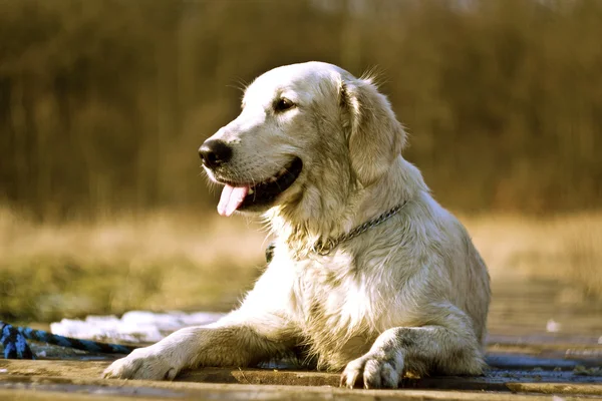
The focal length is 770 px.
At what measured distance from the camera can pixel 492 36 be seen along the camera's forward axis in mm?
18344

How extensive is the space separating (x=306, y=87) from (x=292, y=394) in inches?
69.4

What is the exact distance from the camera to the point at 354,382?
306cm

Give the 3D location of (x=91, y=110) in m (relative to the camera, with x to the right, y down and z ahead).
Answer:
(-4.50, -1.93, 16.66)

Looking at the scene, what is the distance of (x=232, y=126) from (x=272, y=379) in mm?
1281

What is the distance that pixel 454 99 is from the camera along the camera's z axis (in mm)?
18547

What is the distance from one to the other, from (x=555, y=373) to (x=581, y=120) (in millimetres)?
14420

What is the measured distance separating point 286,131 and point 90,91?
1349 centimetres

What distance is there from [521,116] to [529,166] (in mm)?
1253

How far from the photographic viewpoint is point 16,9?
42.0 ft

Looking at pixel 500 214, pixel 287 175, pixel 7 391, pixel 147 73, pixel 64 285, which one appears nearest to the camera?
pixel 7 391

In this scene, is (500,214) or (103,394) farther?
(500,214)

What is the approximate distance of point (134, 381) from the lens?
3.15 metres

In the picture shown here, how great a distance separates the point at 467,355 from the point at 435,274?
1.39 ft

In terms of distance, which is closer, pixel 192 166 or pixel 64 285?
pixel 64 285

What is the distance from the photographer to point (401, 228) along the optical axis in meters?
3.88

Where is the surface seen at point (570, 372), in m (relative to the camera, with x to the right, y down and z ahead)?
(1.37, 0.88, 3.94)

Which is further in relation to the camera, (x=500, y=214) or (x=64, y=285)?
(x=500, y=214)

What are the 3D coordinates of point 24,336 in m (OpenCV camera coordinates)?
(-1.46, 0.72, 4.09)

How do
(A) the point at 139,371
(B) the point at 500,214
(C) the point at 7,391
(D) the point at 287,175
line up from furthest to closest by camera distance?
(B) the point at 500,214
(D) the point at 287,175
(A) the point at 139,371
(C) the point at 7,391

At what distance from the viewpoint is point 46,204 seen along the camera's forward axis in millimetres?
14039

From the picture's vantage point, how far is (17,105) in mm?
14211

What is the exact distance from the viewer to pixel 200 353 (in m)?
3.62
